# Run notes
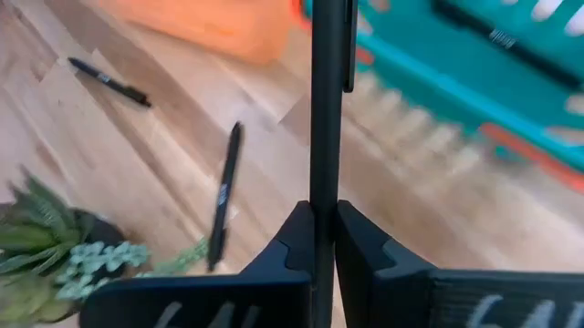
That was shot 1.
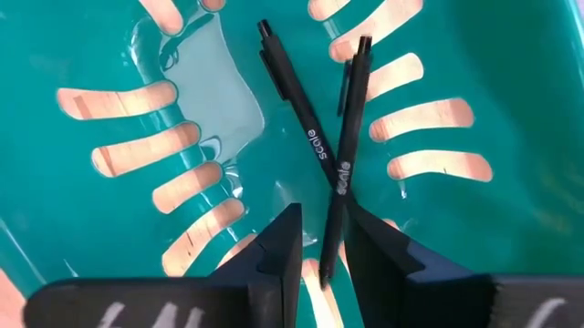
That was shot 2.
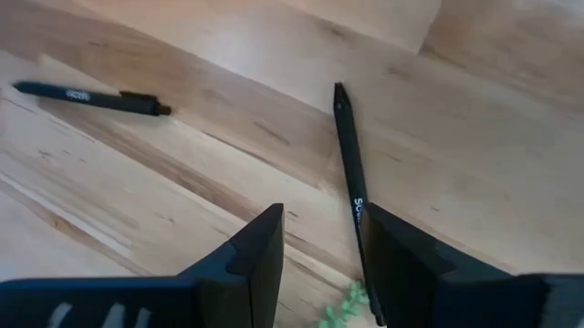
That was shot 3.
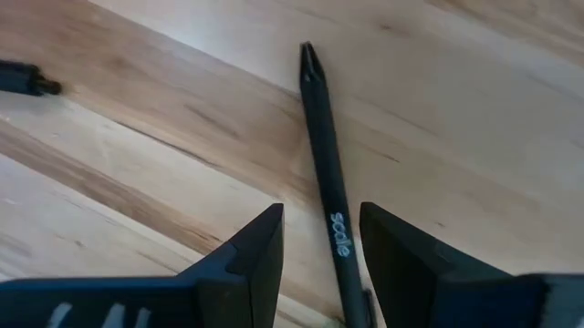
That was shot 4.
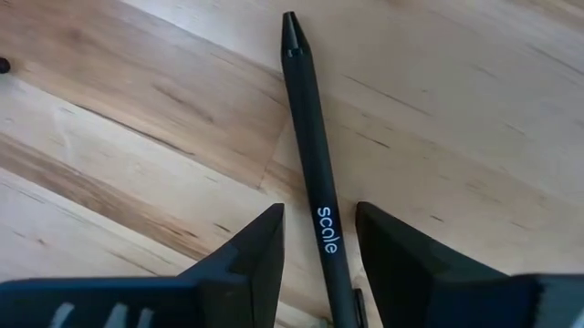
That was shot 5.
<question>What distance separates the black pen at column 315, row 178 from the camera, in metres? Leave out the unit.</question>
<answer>0.099</answer>
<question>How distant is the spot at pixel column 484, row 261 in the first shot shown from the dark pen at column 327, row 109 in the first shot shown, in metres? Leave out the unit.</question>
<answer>0.215</answer>
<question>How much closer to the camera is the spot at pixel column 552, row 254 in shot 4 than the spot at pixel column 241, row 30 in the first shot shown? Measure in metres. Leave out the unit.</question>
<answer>0.191</answer>
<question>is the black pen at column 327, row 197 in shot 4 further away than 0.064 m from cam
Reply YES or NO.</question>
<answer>YES.</answer>
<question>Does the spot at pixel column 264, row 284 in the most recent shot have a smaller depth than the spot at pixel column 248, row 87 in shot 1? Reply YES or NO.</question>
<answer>YES.</answer>
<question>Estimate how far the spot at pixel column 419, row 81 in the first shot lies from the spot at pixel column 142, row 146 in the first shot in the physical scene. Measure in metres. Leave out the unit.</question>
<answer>0.287</answer>
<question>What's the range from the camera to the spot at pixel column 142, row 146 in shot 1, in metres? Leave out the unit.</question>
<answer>0.320</answer>
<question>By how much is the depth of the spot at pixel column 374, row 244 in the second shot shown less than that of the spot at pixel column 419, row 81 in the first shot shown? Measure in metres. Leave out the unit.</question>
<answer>0.081</answer>
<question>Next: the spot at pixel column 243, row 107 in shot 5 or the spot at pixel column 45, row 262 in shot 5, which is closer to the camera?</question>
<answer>spot at pixel column 243, row 107 in shot 5</answer>
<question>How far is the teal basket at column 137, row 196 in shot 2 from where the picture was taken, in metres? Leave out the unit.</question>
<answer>0.133</answer>
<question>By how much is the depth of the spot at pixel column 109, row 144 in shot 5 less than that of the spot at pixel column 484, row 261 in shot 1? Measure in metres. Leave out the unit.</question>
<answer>0.111</answer>
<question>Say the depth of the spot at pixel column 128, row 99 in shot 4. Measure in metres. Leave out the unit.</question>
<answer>0.126</answer>
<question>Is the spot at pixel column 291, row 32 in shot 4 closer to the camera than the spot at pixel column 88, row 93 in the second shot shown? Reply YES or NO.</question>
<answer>YES.</answer>
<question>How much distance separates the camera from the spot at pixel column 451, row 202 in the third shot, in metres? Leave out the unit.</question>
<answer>0.156</answer>
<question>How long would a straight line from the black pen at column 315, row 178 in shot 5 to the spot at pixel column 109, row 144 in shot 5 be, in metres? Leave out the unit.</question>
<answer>0.084</answer>
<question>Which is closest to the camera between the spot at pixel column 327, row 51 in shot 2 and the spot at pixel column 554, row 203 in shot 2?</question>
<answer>spot at pixel column 554, row 203 in shot 2</answer>
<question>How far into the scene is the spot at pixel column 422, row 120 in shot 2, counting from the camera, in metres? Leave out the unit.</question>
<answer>0.157</answer>
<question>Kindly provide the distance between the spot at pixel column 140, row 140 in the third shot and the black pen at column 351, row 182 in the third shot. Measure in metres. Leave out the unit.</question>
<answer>0.151</answer>
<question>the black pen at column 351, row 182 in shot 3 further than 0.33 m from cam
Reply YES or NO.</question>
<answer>NO.</answer>
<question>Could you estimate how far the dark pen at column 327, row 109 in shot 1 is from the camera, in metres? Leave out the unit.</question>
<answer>0.090</answer>
